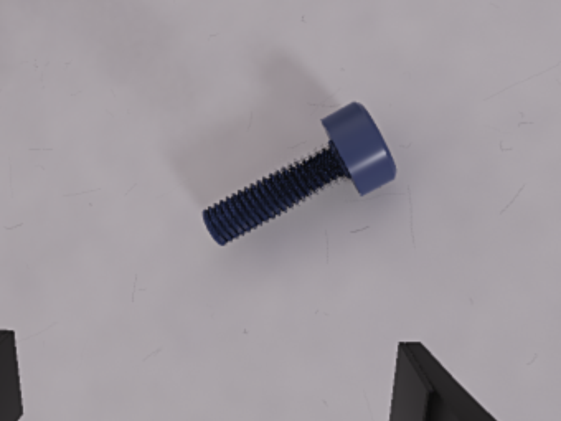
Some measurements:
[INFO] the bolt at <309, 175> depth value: 0.21 m
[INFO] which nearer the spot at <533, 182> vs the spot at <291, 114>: the spot at <533, 182>
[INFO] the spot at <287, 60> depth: 0.26 m
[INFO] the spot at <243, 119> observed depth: 0.26 m
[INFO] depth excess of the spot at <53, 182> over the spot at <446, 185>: 0.07 m
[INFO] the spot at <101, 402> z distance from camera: 0.23 m
